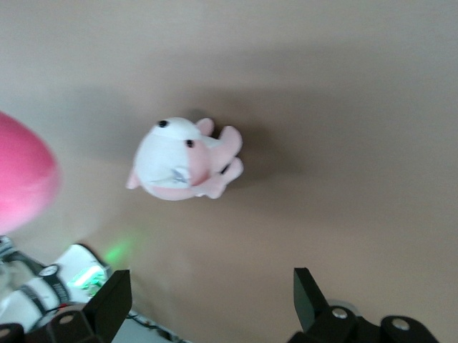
Q1. If the robot visits the puppy at (184, 162) first and then the pink toy at (25, 179), which way does it travel between them, right or left?
A1. left

Q2. A robot ignoring depth compares the image sizes of the puppy at (184, 162) and the pink toy at (25, 179). Would it overestimate or underestimate the true size of the puppy at (184, 162) relative to the pink toy at (25, 179)?
A2. underestimate

Q3. Splitting the image down the middle and listing items per half, on which half's list, left or right, does the pink toy at (25, 179) not appear?
A3. right

